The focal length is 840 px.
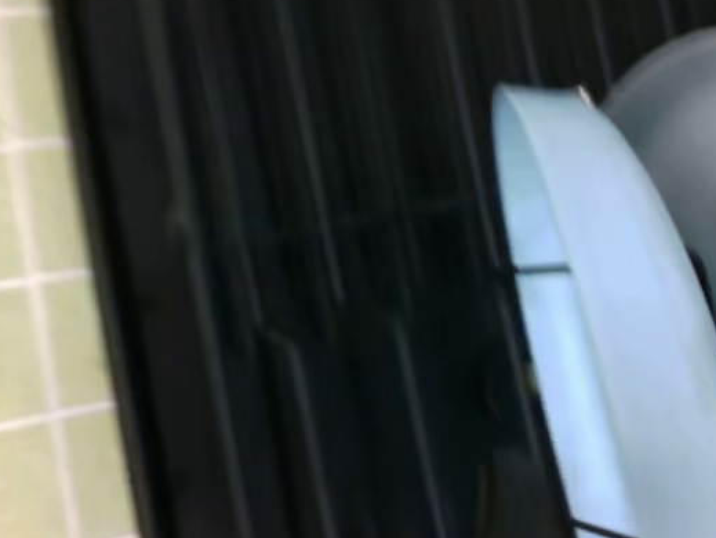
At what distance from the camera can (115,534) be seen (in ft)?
0.96

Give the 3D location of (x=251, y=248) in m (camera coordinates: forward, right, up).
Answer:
(0.310, -0.039, 0.007)

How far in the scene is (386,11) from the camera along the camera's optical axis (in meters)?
0.33

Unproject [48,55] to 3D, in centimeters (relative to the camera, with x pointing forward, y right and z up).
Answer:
(29.9, -10.9, 7.5)

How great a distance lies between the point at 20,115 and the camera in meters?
0.29

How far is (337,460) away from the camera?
0.31 meters

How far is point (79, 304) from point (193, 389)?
0.05 metres

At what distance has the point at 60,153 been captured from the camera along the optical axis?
11.71 inches

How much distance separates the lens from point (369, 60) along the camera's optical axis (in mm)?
329

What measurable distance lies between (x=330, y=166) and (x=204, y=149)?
1.87 inches

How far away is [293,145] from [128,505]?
0.472 ft

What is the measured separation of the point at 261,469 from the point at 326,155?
120 millimetres

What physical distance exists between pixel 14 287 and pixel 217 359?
7.3cm

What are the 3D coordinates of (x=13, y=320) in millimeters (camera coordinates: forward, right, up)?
(287, -118, -18)

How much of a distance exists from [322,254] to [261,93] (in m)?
0.07

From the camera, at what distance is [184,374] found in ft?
0.98

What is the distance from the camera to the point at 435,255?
12.92 inches

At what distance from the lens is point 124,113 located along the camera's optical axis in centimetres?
30.2
